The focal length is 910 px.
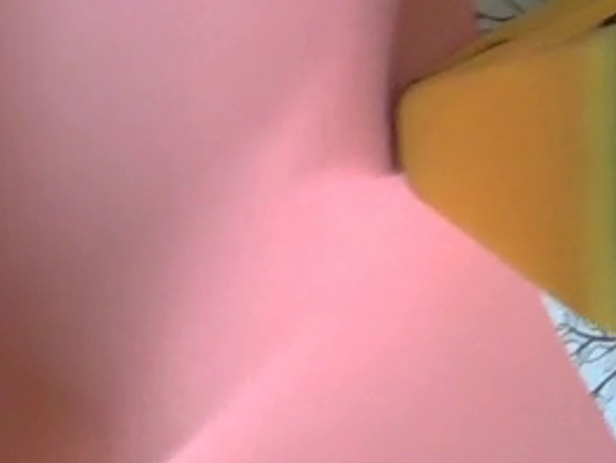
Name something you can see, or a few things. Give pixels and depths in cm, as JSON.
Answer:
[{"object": "pink paper", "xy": [161, 36], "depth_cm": 10.1}]

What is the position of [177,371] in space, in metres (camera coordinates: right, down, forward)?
(-0.016, 0.017, 0.108)

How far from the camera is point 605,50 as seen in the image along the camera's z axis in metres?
0.094

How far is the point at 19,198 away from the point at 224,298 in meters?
0.031

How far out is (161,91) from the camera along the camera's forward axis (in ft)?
0.333

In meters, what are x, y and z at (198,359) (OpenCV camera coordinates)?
(-0.013, 0.016, 0.110)

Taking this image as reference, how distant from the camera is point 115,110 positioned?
0.320 feet

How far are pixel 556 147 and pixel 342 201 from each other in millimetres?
32

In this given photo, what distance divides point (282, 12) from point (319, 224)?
2.8cm

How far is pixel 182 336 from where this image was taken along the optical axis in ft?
0.354

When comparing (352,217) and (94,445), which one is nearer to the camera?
(94,445)

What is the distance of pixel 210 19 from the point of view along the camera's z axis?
0.344 ft

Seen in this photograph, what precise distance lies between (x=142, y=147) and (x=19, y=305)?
0.022 m

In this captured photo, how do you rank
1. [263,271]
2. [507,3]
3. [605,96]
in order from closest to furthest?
[605,96] → [263,271] → [507,3]

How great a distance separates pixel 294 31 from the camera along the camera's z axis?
0.373ft

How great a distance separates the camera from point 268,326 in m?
0.118

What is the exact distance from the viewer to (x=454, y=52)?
0.136 m

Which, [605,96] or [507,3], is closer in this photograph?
[605,96]
